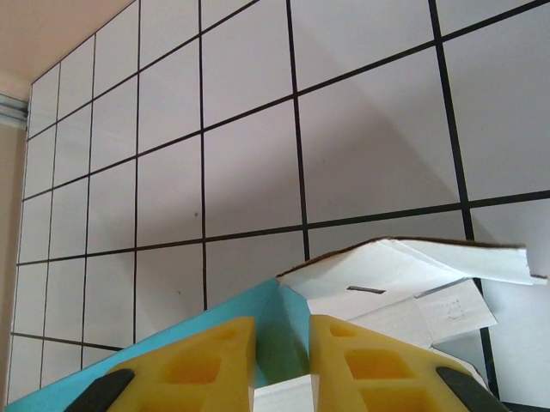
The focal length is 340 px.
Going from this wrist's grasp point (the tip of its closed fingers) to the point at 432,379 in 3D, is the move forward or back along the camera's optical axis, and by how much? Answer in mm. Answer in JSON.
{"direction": "back", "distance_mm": 35}

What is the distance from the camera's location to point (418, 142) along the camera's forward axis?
0.658 feet

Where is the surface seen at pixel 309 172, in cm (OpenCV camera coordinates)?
(2.5, -2.7, 24.0)

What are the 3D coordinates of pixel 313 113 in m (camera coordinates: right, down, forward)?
(0.028, -0.069, 0.244)

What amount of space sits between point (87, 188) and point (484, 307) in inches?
16.81

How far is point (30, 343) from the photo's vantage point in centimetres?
45.8

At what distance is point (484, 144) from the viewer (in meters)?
0.181

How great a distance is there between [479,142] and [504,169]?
0.76 inches

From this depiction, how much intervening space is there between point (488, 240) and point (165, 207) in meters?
0.266

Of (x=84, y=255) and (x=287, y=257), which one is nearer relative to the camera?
(x=287, y=257)

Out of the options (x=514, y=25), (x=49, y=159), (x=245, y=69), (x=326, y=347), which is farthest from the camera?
(x=49, y=159)

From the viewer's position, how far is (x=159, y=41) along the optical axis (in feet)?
1.198

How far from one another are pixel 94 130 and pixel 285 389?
377 mm

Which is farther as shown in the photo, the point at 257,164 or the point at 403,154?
the point at 257,164

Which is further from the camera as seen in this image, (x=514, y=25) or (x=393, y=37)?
(x=393, y=37)

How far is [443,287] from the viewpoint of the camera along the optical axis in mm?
184

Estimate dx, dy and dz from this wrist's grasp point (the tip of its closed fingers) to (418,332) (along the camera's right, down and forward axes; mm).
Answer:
(78, 34, 95)

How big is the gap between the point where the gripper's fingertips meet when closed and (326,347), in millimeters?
24

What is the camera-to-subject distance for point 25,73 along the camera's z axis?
0.535m

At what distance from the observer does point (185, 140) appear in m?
0.322

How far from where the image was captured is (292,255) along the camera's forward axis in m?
0.241

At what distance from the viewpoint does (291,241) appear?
0.795ft

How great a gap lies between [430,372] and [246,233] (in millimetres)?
213

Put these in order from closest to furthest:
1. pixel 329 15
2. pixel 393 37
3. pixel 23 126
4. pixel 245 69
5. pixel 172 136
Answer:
pixel 393 37 < pixel 329 15 < pixel 245 69 < pixel 172 136 < pixel 23 126

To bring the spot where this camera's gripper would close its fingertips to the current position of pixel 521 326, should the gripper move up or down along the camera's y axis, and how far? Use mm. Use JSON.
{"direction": "down", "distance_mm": 22}

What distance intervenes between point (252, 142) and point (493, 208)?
0.173 meters

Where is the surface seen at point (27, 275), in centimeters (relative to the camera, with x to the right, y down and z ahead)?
(-36.2, 9.6, 49.1)
